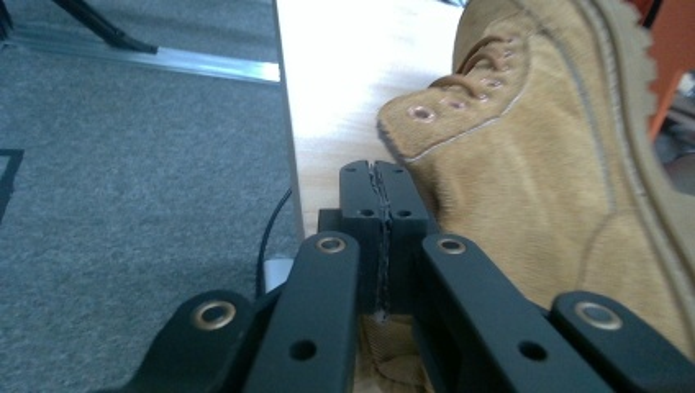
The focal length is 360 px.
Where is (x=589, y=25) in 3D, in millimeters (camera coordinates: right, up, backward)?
(122, 86, -178)

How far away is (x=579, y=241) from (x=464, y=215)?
0.199 feet

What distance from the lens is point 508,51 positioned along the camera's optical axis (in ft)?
0.55

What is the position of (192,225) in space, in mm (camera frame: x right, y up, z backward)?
(-366, -68, -840)

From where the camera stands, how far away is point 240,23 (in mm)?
1270

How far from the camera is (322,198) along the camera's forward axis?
19.6 centimetres

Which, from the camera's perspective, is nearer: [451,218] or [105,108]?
[451,218]

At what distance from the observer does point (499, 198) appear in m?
0.12

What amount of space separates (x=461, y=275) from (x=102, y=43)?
1.31 m

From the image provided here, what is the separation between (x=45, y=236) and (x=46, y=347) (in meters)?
0.23

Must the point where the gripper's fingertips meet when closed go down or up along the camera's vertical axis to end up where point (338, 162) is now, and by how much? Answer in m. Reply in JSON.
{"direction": "up", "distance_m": 0.022}

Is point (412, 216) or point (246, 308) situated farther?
point (412, 216)

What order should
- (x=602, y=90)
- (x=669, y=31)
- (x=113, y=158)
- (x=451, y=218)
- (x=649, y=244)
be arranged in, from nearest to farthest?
1. (x=451, y=218)
2. (x=649, y=244)
3. (x=602, y=90)
4. (x=669, y=31)
5. (x=113, y=158)

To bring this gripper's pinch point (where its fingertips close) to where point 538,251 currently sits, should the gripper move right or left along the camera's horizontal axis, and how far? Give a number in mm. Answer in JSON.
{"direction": "right", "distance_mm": 57}

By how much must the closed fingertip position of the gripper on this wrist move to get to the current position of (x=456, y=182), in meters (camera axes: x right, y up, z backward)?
(0.027, 0.007, -0.008)

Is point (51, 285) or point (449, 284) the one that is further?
point (51, 285)

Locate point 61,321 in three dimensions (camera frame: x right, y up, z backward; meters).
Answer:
(-0.536, -0.235, -0.661)

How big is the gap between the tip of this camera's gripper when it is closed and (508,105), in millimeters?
81

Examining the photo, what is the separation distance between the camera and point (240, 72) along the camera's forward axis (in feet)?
3.75

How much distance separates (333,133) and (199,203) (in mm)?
743

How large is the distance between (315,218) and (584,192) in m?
0.12

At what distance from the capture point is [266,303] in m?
0.07

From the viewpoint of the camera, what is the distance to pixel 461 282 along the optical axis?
2.61 inches

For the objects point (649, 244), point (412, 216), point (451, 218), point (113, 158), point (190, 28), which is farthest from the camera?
point (190, 28)

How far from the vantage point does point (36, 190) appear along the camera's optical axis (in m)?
0.77

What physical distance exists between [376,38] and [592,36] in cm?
17.2

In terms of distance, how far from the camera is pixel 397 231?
87mm
